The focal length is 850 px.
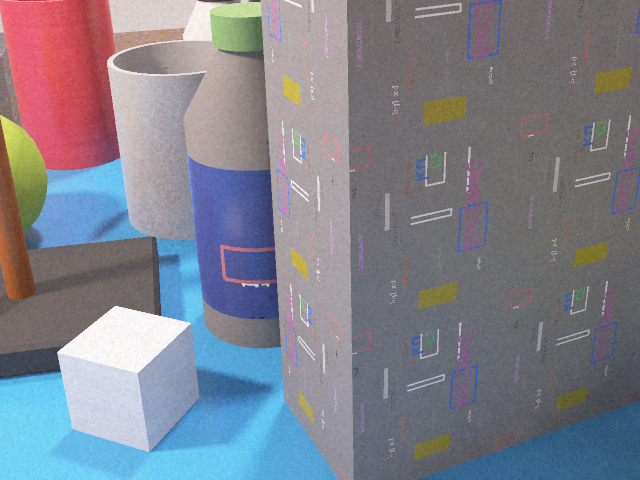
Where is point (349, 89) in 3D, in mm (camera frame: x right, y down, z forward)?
(8, -39, 222)

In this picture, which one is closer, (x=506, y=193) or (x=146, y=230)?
(x=506, y=193)

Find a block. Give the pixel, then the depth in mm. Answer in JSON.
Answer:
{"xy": [130, 377], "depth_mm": 299}

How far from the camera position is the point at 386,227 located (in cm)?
24.5

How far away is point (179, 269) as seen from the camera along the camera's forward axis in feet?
1.44

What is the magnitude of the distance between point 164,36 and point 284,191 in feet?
15.05

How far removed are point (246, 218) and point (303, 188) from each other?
8.1 cm

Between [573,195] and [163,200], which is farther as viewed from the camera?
[163,200]

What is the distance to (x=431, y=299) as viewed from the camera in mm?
263

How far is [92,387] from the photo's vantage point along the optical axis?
1.016ft

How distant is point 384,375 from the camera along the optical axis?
0.27 m

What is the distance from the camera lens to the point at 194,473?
0.30 metres

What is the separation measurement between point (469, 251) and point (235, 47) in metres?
0.13

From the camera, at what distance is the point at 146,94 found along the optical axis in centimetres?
43.5

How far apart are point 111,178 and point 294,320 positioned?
291 mm

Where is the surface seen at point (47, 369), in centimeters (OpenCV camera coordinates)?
(-11.5, 5.5, 35.7)

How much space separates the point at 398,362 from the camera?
26.8 centimetres

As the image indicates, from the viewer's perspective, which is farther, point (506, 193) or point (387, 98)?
point (506, 193)
